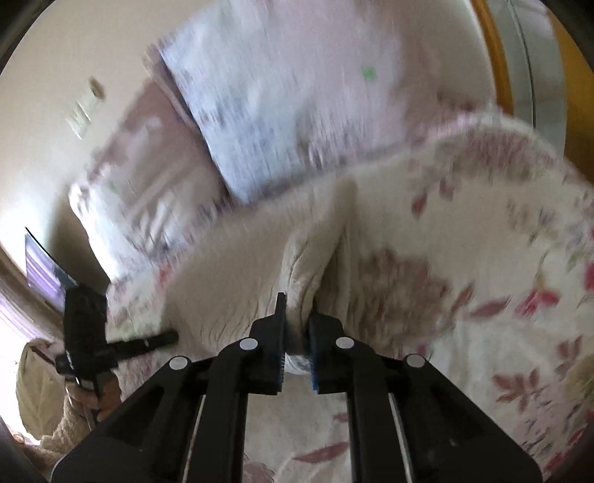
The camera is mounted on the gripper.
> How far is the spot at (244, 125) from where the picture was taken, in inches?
I'd say 12.5 inches.
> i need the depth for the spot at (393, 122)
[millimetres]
Approximately 278 millimetres.
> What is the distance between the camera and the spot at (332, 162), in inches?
Estimated at 13.9 inches.
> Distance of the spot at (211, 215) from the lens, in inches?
The depth is 16.1 inches.
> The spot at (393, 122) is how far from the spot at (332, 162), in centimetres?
Around 12.0 centimetres.
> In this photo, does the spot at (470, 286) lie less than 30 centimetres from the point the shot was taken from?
Yes
